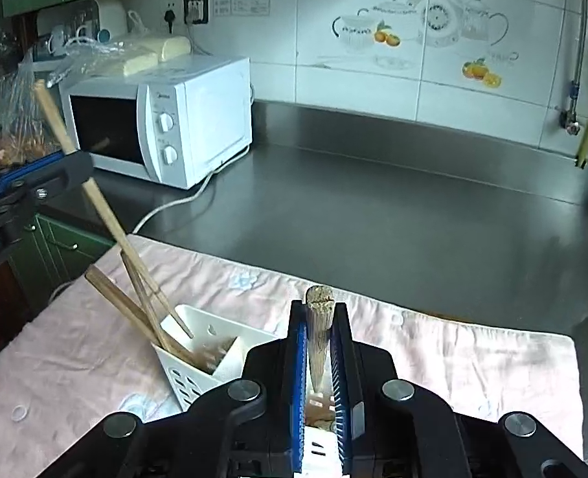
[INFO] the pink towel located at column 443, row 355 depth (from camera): 495 mm
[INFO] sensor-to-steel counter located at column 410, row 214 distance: 810 mm
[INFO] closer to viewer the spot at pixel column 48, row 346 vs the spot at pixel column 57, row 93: the spot at pixel column 48, row 346
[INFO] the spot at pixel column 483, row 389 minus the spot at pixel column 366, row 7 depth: -388 mm
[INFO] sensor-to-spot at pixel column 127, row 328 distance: 536 mm
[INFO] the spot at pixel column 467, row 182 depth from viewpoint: 936 mm
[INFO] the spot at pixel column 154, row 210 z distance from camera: 824 mm
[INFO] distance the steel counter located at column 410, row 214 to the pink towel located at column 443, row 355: 380 mm
